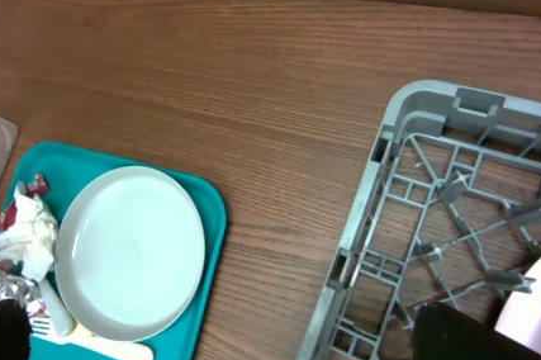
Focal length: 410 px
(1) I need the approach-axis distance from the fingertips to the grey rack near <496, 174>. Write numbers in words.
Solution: Twenty-five centimetres.
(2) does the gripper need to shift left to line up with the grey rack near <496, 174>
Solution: No.
